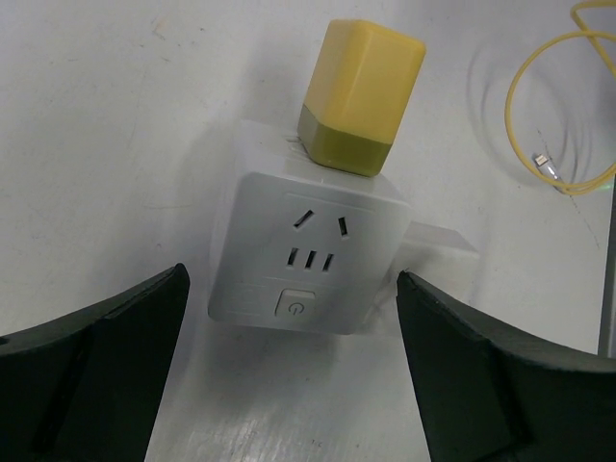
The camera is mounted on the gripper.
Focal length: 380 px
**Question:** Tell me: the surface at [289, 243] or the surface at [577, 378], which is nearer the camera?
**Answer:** the surface at [577, 378]

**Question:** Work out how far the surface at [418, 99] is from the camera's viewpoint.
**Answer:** 24.6 cm

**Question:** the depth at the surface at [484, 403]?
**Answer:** 7.4 cm

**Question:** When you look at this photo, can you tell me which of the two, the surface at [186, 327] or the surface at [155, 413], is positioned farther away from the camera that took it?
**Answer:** the surface at [186, 327]

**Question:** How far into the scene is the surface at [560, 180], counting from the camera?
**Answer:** 27.7 cm

